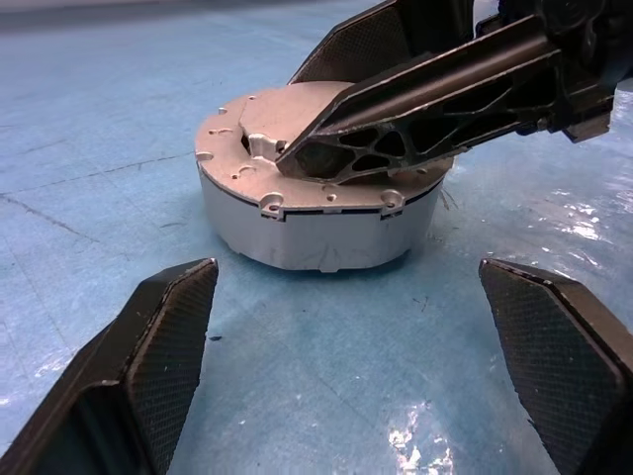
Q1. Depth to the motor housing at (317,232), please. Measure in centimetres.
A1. Roughly 12.2 centimetres.

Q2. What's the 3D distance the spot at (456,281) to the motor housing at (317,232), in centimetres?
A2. Roughly 5.7 centimetres.

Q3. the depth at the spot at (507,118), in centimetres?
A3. Roughly 9.4 centimetres.

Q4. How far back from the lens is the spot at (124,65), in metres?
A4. Roughly 0.305 metres.

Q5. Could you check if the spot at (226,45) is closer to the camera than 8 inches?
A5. No.

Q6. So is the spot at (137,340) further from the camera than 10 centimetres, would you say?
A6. No.

